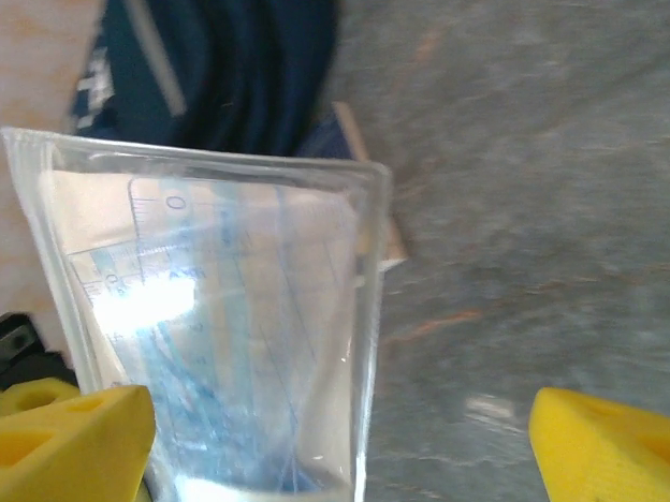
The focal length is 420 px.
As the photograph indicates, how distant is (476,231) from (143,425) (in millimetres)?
200

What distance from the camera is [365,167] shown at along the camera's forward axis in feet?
0.976

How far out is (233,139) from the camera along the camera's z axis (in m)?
0.333

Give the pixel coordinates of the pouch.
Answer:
(230, 337)

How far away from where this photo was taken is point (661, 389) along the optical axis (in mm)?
177

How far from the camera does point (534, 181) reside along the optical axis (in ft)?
0.702

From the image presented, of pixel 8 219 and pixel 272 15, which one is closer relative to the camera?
pixel 272 15

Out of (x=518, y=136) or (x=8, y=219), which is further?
(x=8, y=219)

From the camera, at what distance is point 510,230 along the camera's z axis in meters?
0.225

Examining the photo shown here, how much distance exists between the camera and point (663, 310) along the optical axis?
17.5 centimetres

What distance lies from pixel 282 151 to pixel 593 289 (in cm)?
24.3

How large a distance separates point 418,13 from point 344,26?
7.1cm

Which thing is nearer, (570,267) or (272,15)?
(570,267)

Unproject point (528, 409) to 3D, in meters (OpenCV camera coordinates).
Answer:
(0.104, 0.085, 0.222)

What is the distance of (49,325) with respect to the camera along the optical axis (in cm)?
66.5

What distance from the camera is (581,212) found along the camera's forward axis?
19.8 centimetres

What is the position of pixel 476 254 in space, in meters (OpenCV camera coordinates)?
(0.082, 0.002, 0.241)

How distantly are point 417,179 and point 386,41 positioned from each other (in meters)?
0.100
